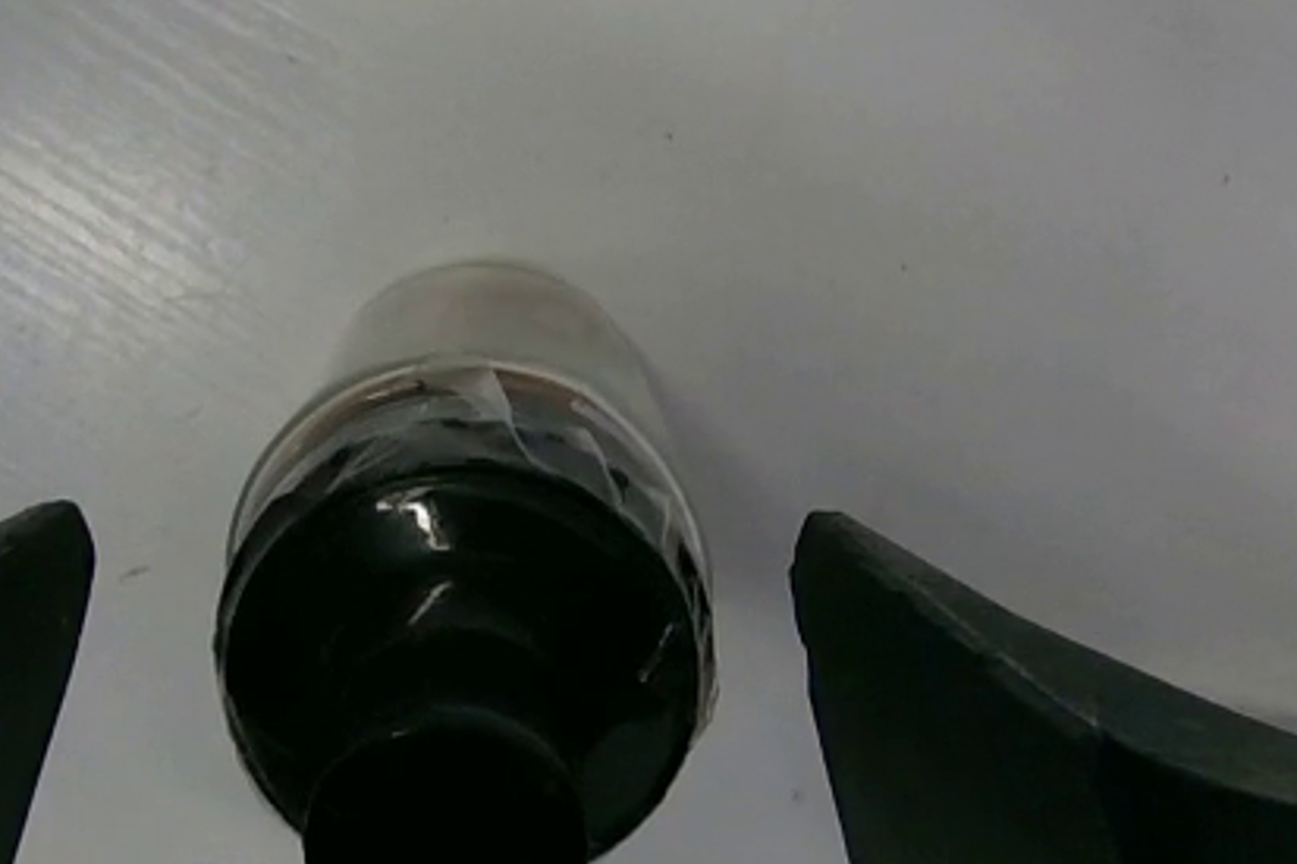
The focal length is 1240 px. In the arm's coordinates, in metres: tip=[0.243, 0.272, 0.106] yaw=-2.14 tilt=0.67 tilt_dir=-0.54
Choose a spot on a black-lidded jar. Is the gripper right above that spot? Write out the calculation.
Black-lidded jar: at (472, 642)
Going straight down, the gripper lands at: (436, 536)
Error right in the picture ≈ 0.006 m
Error up in the picture ≈ 0.005 m, after correcting for the viewing angle (in raw pixels, the point is below the landing spot)
Picture right, in the arm's axes = (cos(yaw), sin(yaw)) = (cos(-2.14), sin(-2.14)) = (-0.539, -0.842)
Picture up, in the arm's axes = (-sin(yaw), cos(yaw)) = (0.842, -0.539)
Move = error right × picture right + error up × picture up = 0.006 × (-0.539, -0.842) + 0.005 × (0.842, -0.539) = (0.001, -0.008) m
Goal = tip + move = (0.243, 0.272) + (0.001, -0.008) = (0.244, 0.264) m
Distance to move = √(0.001² + (-0.008)²) = 0.008 m
Lined up (within 0.02 m)? 0.008 < 0.02, so yes
